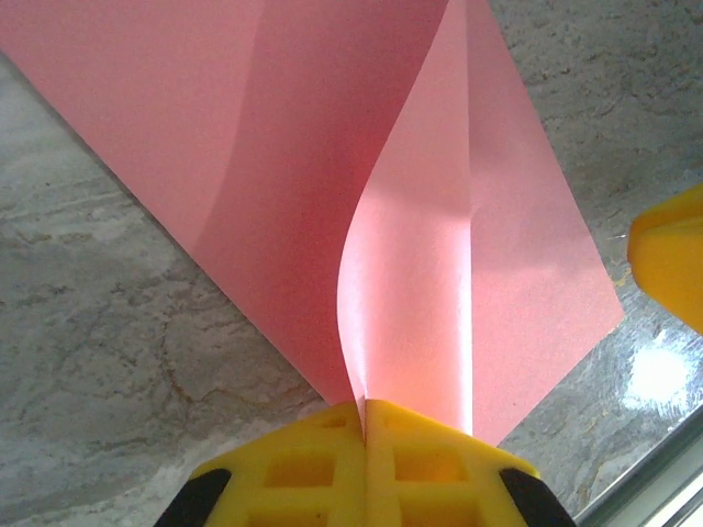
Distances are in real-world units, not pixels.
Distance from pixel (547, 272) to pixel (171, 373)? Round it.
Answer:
About 11 cm apart.
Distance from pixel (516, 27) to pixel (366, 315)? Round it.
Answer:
About 9 cm apart.
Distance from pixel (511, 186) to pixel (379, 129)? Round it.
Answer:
About 4 cm apart.
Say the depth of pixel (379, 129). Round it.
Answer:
Roughly 11 cm from the viewpoint.
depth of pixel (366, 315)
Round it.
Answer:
It's 12 cm away.
